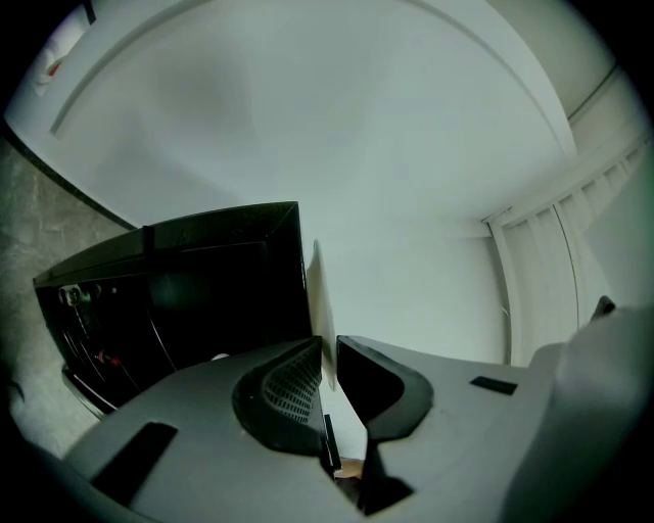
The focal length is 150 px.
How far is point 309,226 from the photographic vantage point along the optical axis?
2.523 ft

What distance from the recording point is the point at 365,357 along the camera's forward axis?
0.244 ft

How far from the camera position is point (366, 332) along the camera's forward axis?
74.8 centimetres

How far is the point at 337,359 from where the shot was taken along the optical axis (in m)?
0.098

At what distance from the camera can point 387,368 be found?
6.0 cm

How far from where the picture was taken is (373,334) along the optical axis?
0.753m

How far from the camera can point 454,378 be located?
0.040 meters
